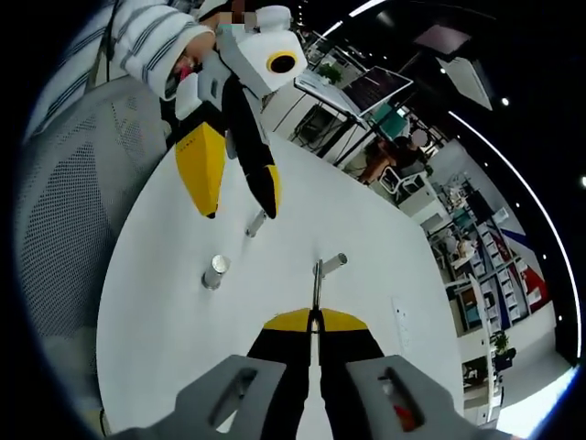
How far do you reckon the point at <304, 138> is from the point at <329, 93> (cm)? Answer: approximately 195 centimeters
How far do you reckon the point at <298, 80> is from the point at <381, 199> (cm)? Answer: approximately 57 centimeters
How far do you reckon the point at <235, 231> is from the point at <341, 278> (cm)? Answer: approximately 22 centimeters
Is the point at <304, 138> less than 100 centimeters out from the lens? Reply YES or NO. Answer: NO
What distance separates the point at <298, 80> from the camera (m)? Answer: approximately 0.50 meters
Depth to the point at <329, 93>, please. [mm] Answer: approximately 587 millimeters
